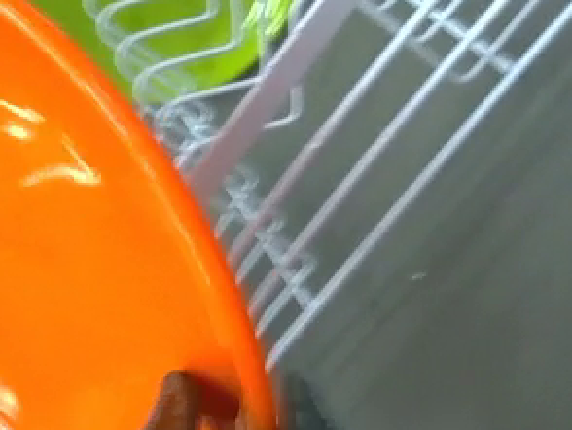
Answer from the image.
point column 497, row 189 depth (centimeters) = 27.6
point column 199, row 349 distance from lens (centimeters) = 13.9
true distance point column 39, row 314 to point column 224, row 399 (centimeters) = 6.5
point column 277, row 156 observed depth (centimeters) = 36.7
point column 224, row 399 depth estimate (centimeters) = 12.9
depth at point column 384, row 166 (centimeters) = 31.8
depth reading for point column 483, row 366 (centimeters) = 25.5
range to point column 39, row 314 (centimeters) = 17.3
